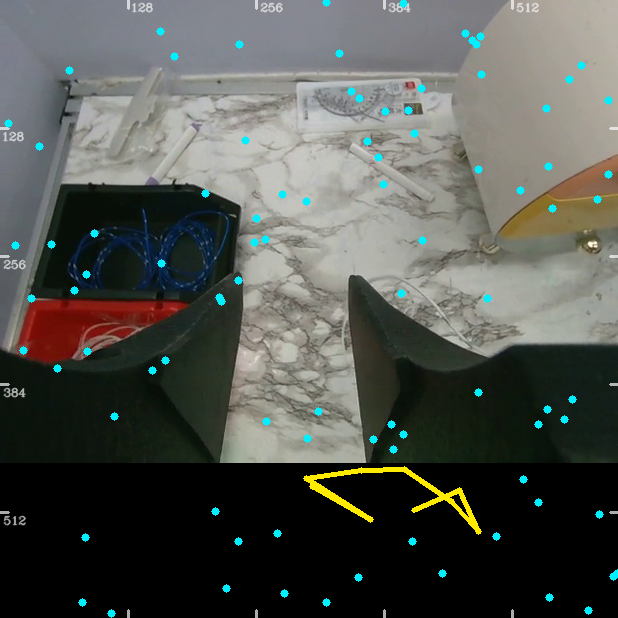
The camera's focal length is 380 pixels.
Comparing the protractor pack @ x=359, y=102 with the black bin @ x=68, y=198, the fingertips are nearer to the black bin.
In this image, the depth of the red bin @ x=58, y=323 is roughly 36.8 cm.
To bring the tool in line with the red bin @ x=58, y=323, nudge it left.
